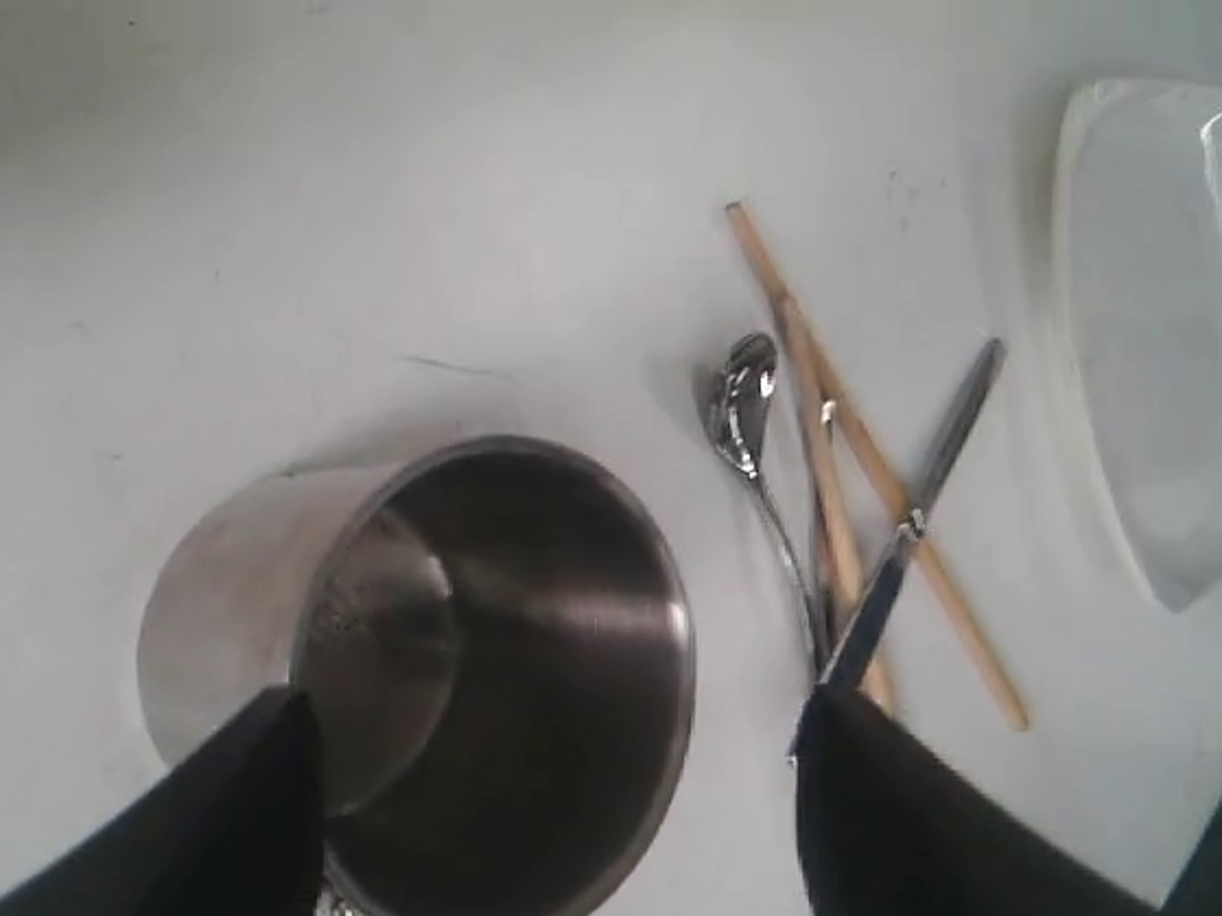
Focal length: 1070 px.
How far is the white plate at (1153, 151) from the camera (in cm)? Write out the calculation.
Real span ≈ 23.0 cm
Edges: (1150, 81), (1150, 593)
Span in pixels = 593 - 81 = 512 px
Depth = focal length * real span / span in pixels = 1070 * 23.0 / 512 = 48.1 cm
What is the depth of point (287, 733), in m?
0.10
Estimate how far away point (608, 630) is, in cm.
20.8
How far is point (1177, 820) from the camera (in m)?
0.49
